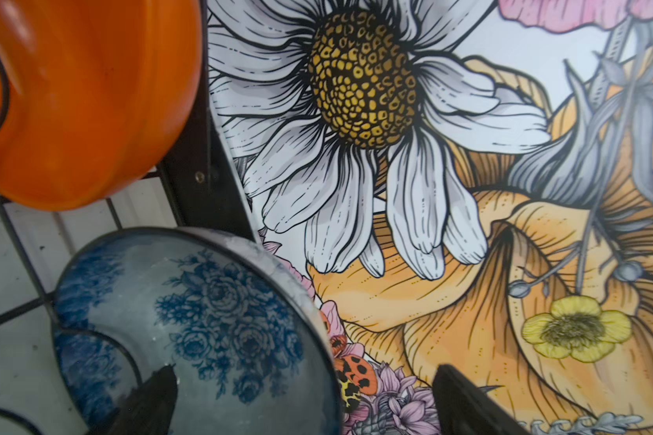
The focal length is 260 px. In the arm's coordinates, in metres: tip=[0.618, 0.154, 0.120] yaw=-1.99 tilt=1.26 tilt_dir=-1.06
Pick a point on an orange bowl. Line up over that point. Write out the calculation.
Orange bowl: at (82, 63)
Where the gripper would land: (303, 381)
Gap right in the image: about -0.071 m
Gap up in the image: about 0.104 m
Image right, in the arm's axes = (cos(yaw), sin(yaw)) = (cos(-1.99), sin(-1.99)) = (-0.407, -0.913)
Image up, in the arm's axes = (-sin(yaw), cos(yaw)) = (0.913, -0.407)
Move = gap right * image right + gap up * image up = -0.071 * (-0.407, -0.913) + 0.104 * (0.913, -0.407) = (0.124, 0.022) m
Goal = tip + move = (0.618, 0.154) + (0.124, 0.022) = (0.742, 0.176) m
Length of the move = sqrt(0.124^2 + 0.022^2) = 0.126 m
Lined up already (within 0.02 m)? 0.126 >= 0.02, so no
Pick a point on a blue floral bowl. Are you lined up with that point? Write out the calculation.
Blue floral bowl: at (200, 303)
Where the gripper would land: (303, 381)
Gap right in the image: about 0.008 m (as if seen from straight overhead; perspective puts the point's pixel left of the landing spot)
Gap up in the image: about 0.032 m
Image right, in the arm's axes = (cos(yaw), sin(yaw)) = (cos(-1.99), sin(-1.99)) = (-0.407, -0.913)
Image up, in the arm's axes = (-sin(yaw), cos(yaw)) = (0.913, -0.407)
Move = gap right * image right + gap up * image up = 0.008 * (-0.407, -0.913) + 0.032 * (0.913, -0.407) = (0.026, -0.020) m
Goal = tip + move = (0.618, 0.154) + (0.026, -0.020) = (0.644, 0.134) m
Length of the move = sqrt(0.026^2 + (-0.020)^2) = 0.033 m
Lined up (within 0.02 m)? 0.033 >= 0.02, so no
